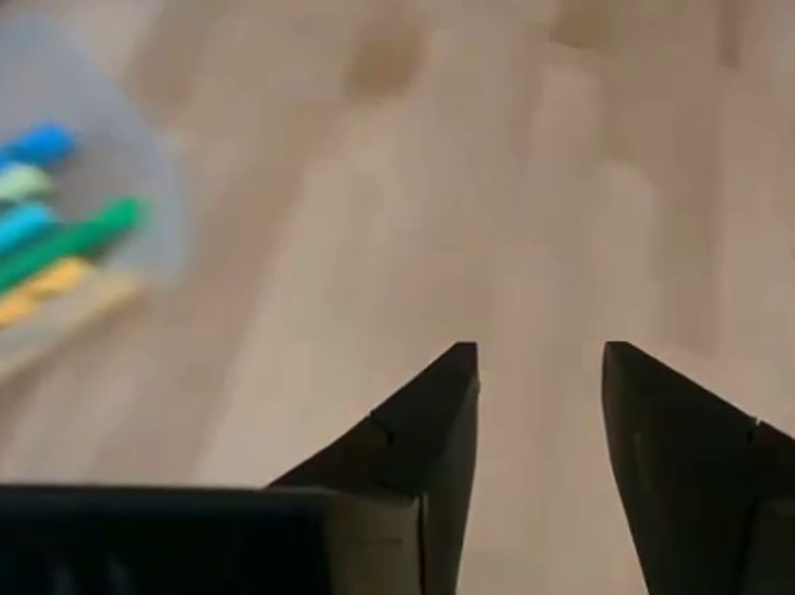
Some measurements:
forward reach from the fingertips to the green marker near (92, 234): 22.1 cm
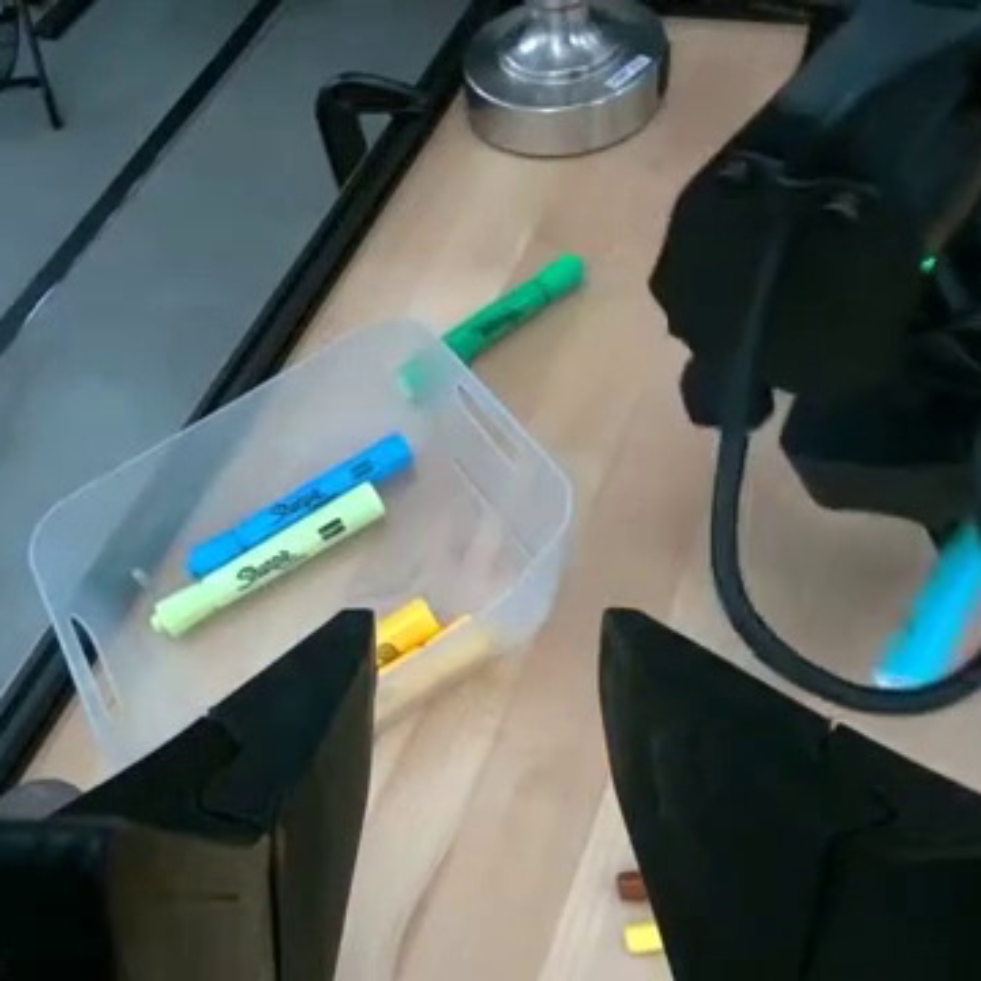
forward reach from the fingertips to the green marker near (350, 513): 29.4 cm
